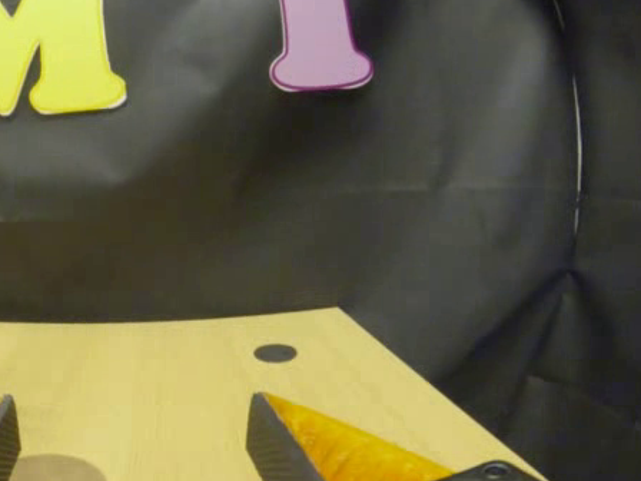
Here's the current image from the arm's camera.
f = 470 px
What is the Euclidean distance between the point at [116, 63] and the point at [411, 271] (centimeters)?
approx. 59.2 cm
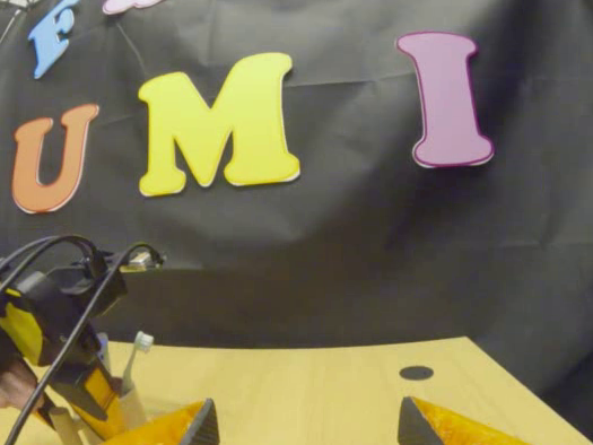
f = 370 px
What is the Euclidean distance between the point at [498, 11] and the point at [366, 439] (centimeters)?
approx. 93.7 cm
